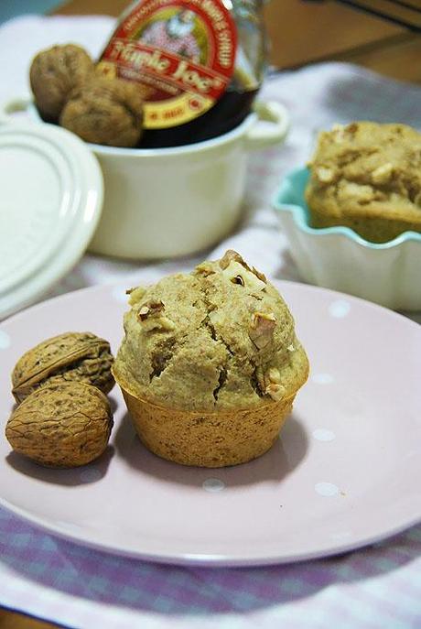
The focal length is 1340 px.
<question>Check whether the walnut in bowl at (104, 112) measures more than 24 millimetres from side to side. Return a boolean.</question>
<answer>true</answer>
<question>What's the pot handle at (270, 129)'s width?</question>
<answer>roughly 2.8 centimetres</answer>
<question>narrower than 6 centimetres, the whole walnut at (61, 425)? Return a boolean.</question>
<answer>true</answer>
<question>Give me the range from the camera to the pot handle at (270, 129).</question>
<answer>roughly 70.0 centimetres</answer>
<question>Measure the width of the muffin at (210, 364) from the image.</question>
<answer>roughly 6.9 centimetres</answer>
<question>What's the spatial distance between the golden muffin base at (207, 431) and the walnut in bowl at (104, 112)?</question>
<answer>roughly 21.0 centimetres</answer>
